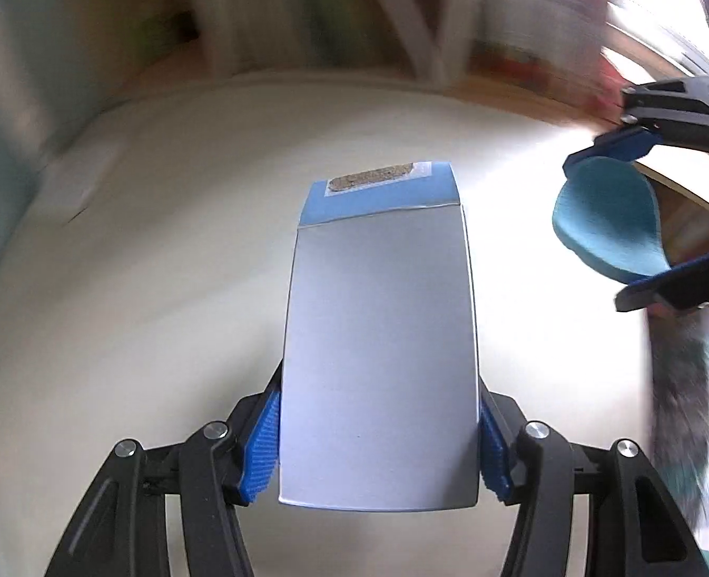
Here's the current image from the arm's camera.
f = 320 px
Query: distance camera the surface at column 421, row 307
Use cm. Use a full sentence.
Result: The surface at column 421, row 307 sits 10.4 centimetres from the camera.
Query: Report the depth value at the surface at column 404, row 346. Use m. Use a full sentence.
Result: In this image, the depth of the surface at column 404, row 346 is roughly 0.101 metres.
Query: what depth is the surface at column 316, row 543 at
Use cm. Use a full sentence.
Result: The range from the camera to the surface at column 316, row 543 is 14.9 centimetres.
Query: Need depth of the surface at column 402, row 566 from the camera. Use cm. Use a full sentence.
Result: The distance from the camera to the surface at column 402, row 566 is 14.2 centimetres.
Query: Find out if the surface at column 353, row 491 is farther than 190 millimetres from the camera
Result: no
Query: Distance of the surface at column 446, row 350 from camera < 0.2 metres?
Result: yes
